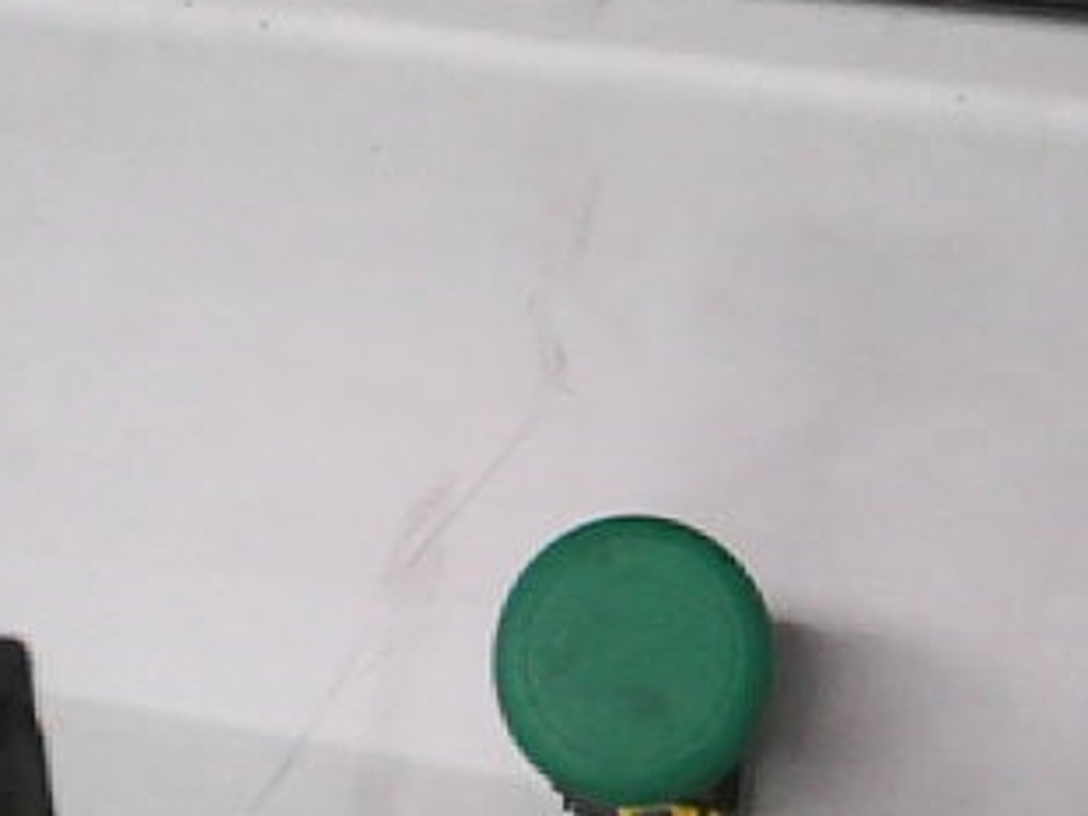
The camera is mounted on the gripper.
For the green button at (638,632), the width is 37mm.
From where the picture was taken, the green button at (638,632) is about 231mm away.
